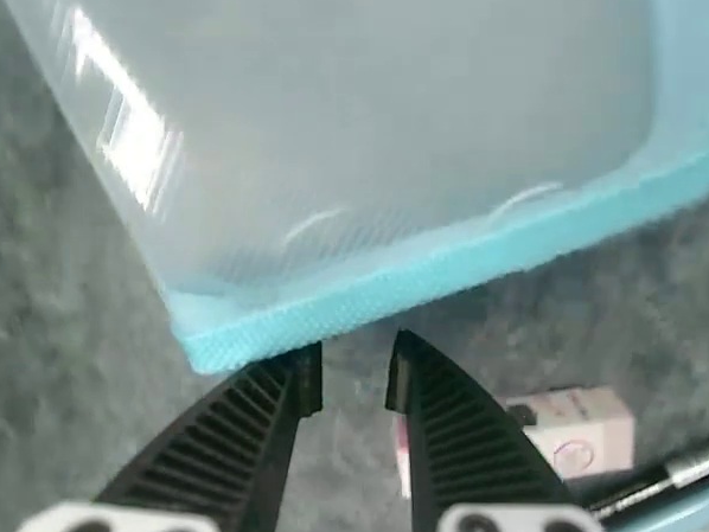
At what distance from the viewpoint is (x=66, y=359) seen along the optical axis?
5.66 inches

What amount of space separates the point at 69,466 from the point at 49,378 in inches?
1.14

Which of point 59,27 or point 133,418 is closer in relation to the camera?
point 59,27

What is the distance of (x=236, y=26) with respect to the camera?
0.114 metres

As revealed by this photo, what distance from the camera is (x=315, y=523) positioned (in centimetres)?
16.2

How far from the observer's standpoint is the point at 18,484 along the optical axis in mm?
159

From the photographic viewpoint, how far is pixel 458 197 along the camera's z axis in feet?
0.411

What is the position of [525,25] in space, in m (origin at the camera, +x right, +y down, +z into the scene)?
(0.037, -0.051, 0.114)

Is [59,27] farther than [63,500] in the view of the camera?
No

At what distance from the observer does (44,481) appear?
15.8 cm

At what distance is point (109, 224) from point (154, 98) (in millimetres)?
33

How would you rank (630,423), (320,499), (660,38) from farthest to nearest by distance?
1. (320,499)
2. (630,423)
3. (660,38)

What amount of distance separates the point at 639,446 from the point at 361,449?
0.079m

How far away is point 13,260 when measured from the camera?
0.134 m

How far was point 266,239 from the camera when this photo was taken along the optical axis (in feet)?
0.426

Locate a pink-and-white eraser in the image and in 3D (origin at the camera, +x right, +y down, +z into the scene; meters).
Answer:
[568,435], at (0.054, 0.043, 0.135)

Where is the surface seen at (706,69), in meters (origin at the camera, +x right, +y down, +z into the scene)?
(0.076, -0.043, 0.114)

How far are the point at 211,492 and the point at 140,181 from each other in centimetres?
7.4

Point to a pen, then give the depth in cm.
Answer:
(675,470), 14.8 cm
